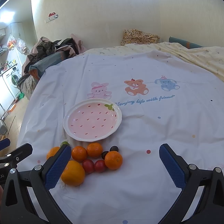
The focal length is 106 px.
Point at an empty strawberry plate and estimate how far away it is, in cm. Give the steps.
Position in the image: (92, 120)
Edge pixels: (63, 127), (121, 112)
Apparent size = √((121 - 63)² + (127 - 112)²) = 60 px
Actual size ≈ 19.8 cm
Depth = focal length · actual size / apparent size = 106 · 19.8 / 60 = 35.0 cm
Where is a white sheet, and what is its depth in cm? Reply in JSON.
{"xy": [154, 130], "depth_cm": 29.9}
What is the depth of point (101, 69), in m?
0.632
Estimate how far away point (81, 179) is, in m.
0.197
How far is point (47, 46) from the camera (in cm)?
64.5
